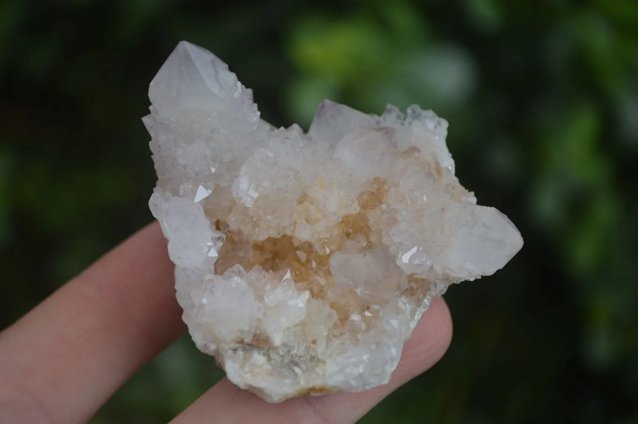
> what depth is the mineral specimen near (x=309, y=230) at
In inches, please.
About 6.2 inches.
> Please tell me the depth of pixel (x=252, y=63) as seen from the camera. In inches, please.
About 9.1 inches.
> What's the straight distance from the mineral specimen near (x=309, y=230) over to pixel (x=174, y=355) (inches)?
About 3.6 inches.
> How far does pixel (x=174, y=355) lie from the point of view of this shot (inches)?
About 9.2 inches.
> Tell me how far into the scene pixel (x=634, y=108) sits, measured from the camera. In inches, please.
About 8.3 inches.
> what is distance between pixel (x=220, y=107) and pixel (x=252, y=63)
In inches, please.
About 2.9 inches.
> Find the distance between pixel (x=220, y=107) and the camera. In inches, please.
About 6.3 inches.
